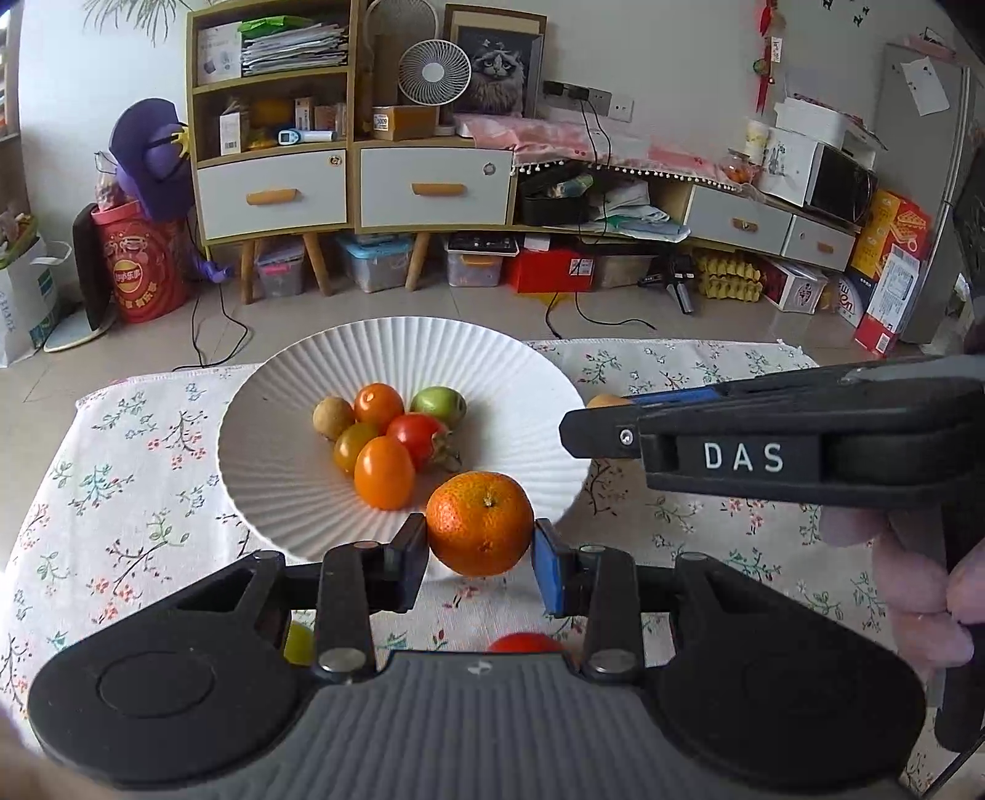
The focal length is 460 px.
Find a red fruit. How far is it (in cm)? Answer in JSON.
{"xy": [518, 642], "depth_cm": 16.7}
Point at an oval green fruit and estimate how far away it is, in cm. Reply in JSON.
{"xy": [442, 404], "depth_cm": 26.7}
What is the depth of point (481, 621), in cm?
20.0
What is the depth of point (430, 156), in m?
0.903
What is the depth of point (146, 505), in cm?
22.4
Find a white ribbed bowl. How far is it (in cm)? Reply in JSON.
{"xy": [282, 479], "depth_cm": 22.3}
